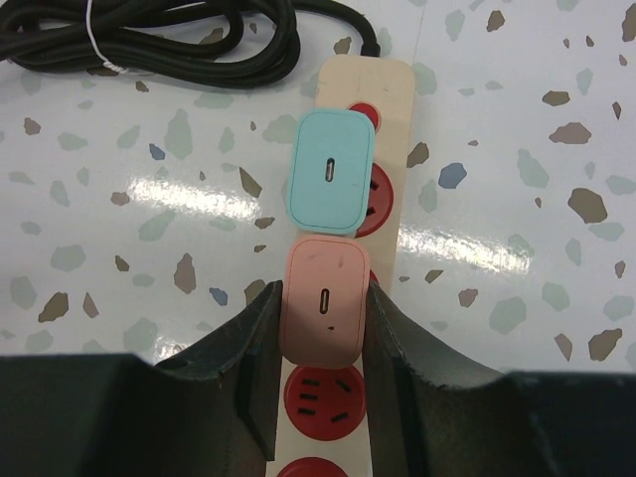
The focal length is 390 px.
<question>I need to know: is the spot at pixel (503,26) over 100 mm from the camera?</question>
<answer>Yes</answer>
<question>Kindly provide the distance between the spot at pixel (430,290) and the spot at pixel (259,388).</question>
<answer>~12.6 cm</answer>
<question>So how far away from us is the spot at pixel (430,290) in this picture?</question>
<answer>Close to 20.1 cm.</answer>
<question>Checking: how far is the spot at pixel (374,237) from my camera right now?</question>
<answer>It's 17.5 cm away.</answer>
